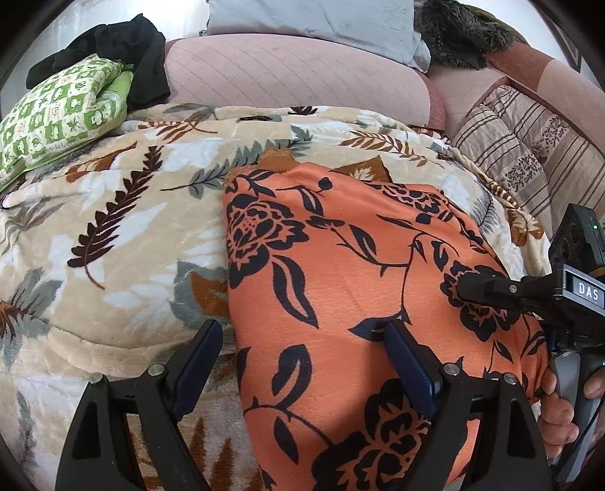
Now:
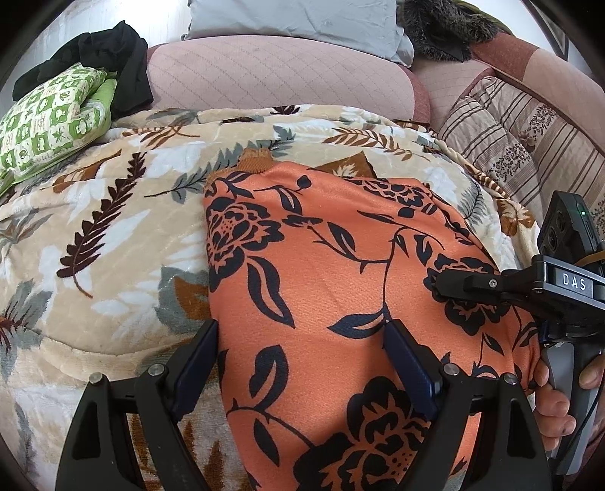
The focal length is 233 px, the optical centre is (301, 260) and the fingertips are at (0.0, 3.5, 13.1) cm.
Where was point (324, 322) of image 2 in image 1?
[346, 323]
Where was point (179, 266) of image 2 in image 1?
[196, 261]
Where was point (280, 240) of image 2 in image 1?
[305, 241]
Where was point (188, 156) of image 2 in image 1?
[206, 152]
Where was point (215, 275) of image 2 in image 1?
[237, 272]
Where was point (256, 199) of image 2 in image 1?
[279, 198]
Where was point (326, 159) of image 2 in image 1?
[344, 162]
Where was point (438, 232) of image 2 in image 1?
[454, 239]
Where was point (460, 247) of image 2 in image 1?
[474, 255]
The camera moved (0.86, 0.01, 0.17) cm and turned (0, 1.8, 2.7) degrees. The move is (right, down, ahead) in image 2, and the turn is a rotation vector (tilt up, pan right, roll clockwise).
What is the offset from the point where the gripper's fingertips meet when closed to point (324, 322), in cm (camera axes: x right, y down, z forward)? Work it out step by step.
In image 1: (346, 323)
Lens distortion: too large to triangulate
Depth ~ 9.8 cm
Right of the camera = (x - centre x) * depth / focal length = (324 - 301) * 9.8 / 233 = 1.0 cm
Down from the camera = (y - centre y) * depth / focal length = (322 - 260) * 9.8 / 233 = 2.6 cm
Offset = (right, down, depth) - fingertips = (1.0, 2.6, 9.8) - (0.0, 3.5, 13.1) = (1.0, -0.9, -3.3) cm
Would closing now pinch that exact spot? maybe
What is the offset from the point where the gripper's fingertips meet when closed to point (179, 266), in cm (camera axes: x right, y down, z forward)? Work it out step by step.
In image 1: (196, 261)
Lens distortion: too large to triangulate
Depth ~ 17.1 cm
Right of the camera ~ -10.0 cm
Down from the camera ~ 0.5 cm
Offset = (right, down, depth) - fingertips = (-10.0, 0.5, 17.1) - (0.0, 3.5, 13.1) = (-10.0, -3.0, 4.0) cm
Would closing now pinch that exact spot? no
